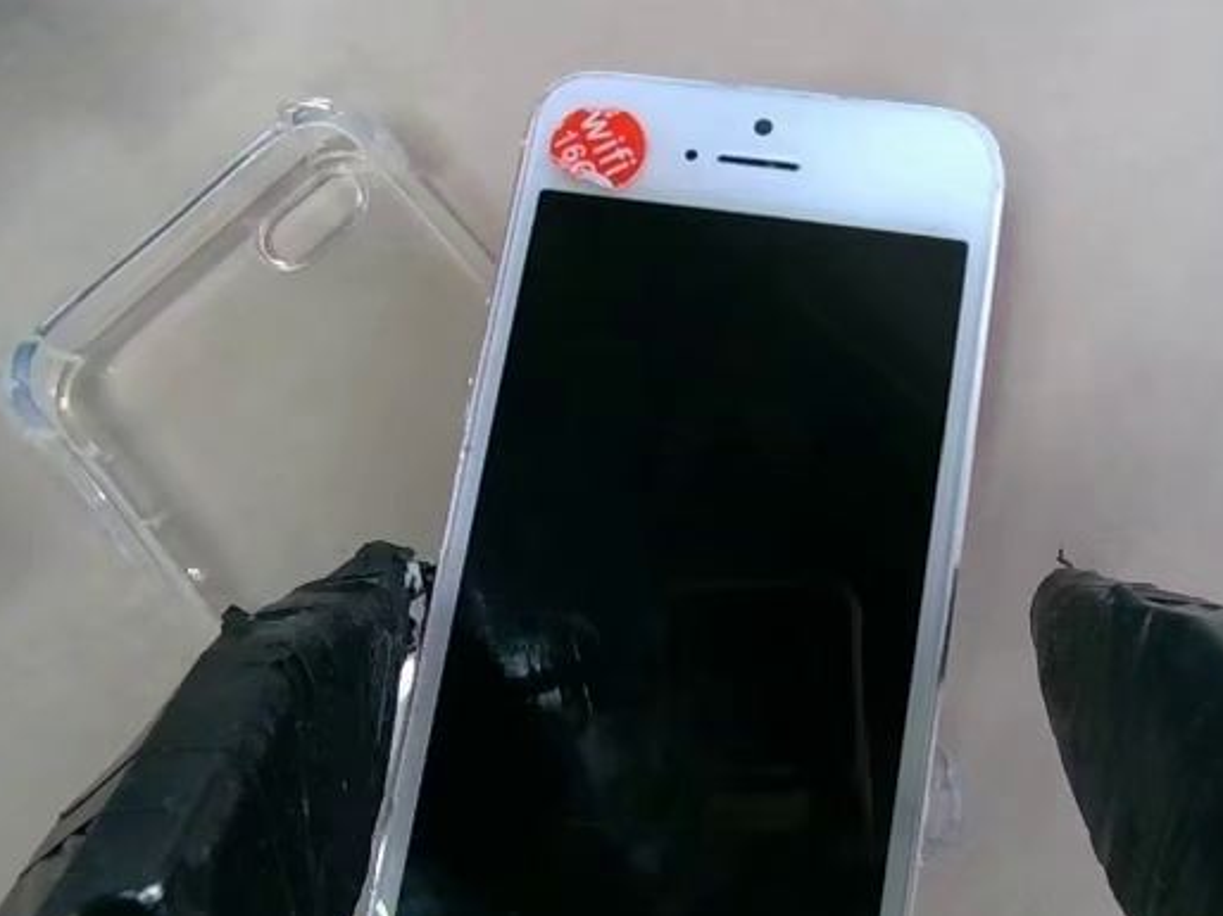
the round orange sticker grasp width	1.1cm
